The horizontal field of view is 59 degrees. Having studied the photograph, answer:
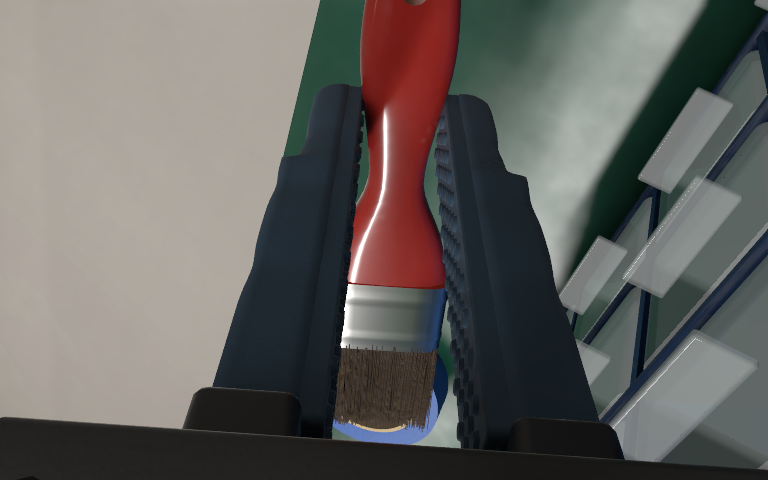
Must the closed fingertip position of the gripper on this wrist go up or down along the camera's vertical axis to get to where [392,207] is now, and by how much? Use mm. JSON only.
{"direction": "down", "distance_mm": 21}

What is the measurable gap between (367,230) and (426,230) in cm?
1.6

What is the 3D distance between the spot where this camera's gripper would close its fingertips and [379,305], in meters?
0.06

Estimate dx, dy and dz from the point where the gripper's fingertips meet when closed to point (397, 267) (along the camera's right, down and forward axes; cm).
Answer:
(0.0, 3.7, 1.9)

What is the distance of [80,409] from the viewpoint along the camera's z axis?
2313 mm

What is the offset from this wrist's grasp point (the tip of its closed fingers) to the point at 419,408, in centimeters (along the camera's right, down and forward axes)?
(0.8, 8.5, 5.7)

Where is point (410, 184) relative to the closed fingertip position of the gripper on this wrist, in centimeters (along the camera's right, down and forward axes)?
(0.3, 1.5, 0.3)

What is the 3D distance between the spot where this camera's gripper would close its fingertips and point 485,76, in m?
0.20

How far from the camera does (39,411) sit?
2.44 meters

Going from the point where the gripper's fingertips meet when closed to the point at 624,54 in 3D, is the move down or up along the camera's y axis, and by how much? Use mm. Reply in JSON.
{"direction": "up", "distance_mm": 58}

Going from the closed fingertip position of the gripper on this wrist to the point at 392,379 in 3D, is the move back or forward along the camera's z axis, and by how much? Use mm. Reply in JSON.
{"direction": "forward", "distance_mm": 49}

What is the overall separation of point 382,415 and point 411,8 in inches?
5.37

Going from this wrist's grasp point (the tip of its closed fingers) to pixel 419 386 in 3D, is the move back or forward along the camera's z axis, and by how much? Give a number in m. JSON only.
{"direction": "forward", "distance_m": 0.049}

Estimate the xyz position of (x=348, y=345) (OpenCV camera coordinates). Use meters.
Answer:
(-0.011, 0.032, 0.203)

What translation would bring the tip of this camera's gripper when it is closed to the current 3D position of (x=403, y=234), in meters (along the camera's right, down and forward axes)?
(0.001, 0.028, 0.012)

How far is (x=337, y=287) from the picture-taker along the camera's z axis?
99mm

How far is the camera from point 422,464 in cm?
6.2

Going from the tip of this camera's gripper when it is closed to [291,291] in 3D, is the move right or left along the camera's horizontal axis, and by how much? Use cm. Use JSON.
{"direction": "left", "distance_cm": 1.7}

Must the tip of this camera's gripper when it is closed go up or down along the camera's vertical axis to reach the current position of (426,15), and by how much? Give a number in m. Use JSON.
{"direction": "up", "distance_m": 0.018}

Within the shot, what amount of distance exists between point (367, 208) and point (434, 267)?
0.088ft
